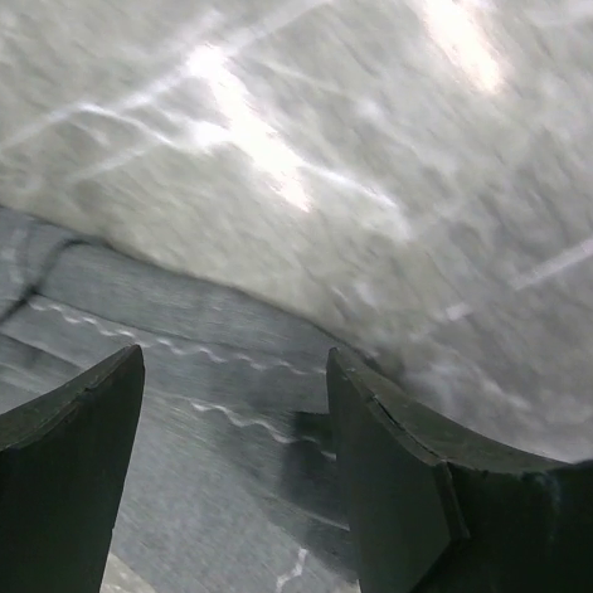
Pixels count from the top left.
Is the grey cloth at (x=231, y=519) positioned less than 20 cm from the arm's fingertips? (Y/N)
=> Y
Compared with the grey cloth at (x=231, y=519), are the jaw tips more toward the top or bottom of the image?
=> top
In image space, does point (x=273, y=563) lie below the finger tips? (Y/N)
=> Y
